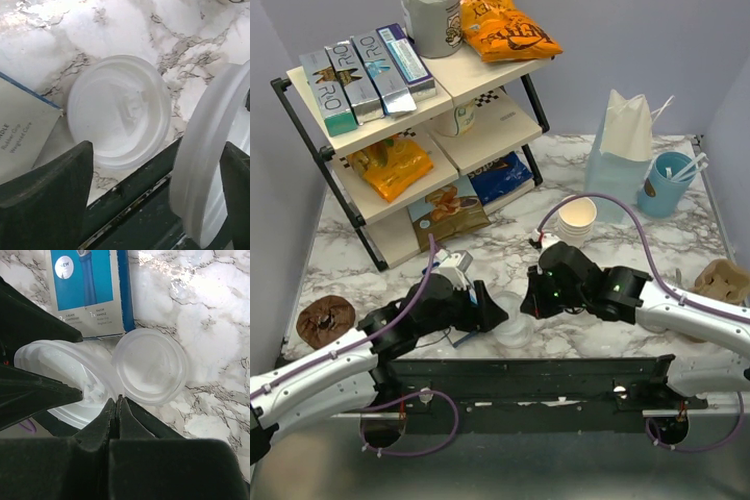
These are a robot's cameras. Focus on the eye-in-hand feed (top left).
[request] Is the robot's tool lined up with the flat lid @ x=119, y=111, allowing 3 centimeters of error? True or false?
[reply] false
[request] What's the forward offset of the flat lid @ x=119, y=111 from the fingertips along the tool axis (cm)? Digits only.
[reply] 7.6
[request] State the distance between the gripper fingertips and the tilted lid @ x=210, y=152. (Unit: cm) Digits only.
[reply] 3.5
